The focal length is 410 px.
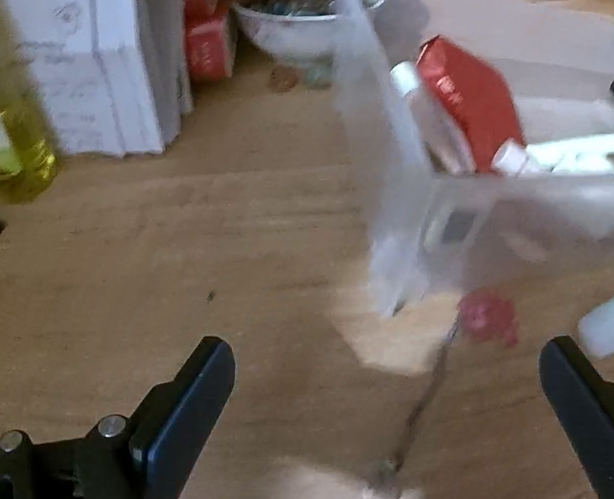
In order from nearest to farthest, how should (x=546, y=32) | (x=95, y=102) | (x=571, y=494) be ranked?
(x=571, y=494) < (x=95, y=102) < (x=546, y=32)

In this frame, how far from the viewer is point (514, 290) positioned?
0.551 ft

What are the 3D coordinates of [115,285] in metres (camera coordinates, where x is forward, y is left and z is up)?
(0.176, 0.091, -0.017)

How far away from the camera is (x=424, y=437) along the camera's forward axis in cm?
13.5

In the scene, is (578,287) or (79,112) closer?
(578,287)

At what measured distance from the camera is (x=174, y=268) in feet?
0.592

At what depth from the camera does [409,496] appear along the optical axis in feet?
0.402

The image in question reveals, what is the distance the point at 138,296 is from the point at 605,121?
0.339 m

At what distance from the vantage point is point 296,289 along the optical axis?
0.173 meters

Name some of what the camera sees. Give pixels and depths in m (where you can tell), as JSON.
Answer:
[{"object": "pink flower charm", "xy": [487, 319], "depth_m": 0.161}, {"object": "red packet", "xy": [467, 93], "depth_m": 0.191}, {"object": "clear plastic bin", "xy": [586, 213]}]

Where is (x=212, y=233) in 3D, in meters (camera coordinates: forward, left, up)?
(0.191, 0.045, 0.007)

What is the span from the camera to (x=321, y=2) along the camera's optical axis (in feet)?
0.704

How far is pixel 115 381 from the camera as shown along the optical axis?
15.0cm

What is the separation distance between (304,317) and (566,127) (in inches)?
9.03

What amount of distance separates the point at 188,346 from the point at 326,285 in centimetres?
6.4

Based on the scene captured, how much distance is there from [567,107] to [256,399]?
11.55 inches

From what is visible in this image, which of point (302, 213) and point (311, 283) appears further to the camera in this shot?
point (302, 213)

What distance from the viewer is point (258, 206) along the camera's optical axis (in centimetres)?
20.0
